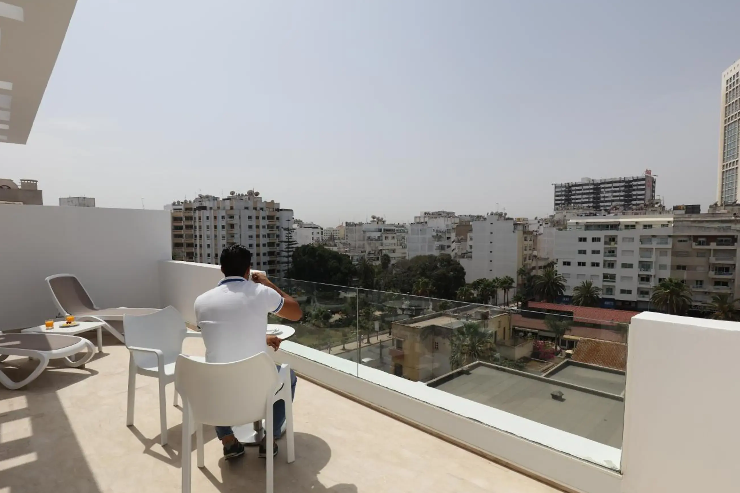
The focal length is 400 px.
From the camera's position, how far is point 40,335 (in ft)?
13.8

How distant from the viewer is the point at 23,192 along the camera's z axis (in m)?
15.7

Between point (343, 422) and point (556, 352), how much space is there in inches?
63.5

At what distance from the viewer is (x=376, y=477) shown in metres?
2.31

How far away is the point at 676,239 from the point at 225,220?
198ft

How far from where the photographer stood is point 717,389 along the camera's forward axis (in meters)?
1.77

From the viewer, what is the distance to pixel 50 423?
2.96 m

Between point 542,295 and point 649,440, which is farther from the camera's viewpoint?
point 542,295

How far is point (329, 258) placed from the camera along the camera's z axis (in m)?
54.1

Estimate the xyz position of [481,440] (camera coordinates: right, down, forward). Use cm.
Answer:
(72, 126, 258)

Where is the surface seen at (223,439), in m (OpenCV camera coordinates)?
(-0.92, 1.21, 2.47)

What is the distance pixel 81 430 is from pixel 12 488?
27.8 inches

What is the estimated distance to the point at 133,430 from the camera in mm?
2846

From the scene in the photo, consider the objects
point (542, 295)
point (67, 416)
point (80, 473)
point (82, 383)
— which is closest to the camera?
point (80, 473)

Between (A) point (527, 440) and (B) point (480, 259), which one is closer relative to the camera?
(A) point (527, 440)

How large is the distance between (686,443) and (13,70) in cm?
601

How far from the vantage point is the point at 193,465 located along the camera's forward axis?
2.42 metres

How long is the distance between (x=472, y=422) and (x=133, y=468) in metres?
2.12

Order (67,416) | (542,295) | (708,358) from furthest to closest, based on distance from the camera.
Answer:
(542,295) > (67,416) > (708,358)

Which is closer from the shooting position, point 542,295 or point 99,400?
point 99,400

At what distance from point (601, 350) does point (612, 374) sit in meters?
0.14

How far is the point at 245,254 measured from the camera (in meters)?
2.33

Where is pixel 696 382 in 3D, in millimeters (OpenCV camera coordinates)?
(1468, 615, 1823)
